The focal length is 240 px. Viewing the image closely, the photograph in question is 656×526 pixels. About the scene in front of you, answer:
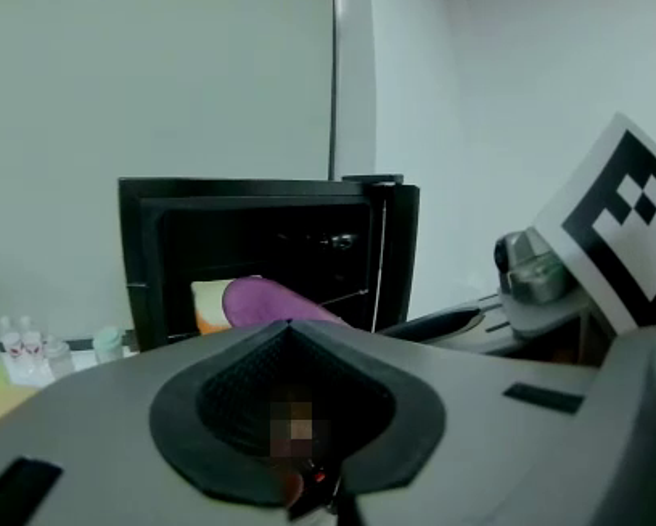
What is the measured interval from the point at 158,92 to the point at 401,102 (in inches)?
40.49

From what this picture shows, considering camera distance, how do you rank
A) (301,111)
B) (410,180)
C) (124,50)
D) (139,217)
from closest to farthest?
(139,217), (124,50), (301,111), (410,180)

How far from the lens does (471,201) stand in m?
1.586

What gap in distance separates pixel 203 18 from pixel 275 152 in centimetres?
60.4

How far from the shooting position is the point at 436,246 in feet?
4.809

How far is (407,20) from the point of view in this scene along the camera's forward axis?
0.885 metres

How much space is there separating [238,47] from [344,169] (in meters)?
0.705

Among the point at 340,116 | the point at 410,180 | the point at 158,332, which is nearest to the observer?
the point at 158,332

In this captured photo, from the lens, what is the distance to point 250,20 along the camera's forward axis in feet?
2.021

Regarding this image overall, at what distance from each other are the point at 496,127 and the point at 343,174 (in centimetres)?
117.5

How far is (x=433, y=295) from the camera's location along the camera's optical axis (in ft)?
5.156

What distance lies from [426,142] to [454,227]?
66.3cm

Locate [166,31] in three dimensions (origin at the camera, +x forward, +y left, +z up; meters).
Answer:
(0.454, 0.521, 0.753)

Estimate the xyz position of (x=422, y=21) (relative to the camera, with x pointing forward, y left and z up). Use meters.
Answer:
(0.968, -0.635, 1.341)

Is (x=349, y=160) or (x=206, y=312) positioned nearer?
(x=206, y=312)

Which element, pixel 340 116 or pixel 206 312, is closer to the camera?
pixel 206 312

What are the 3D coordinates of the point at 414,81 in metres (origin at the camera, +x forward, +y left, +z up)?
(1.003, -0.479, 0.883)

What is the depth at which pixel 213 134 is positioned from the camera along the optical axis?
0.705 meters

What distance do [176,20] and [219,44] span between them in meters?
0.185

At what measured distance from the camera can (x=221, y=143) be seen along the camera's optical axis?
73.7 cm

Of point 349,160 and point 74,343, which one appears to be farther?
point 349,160

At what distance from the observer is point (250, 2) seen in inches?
22.88

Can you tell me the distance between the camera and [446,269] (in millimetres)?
1632
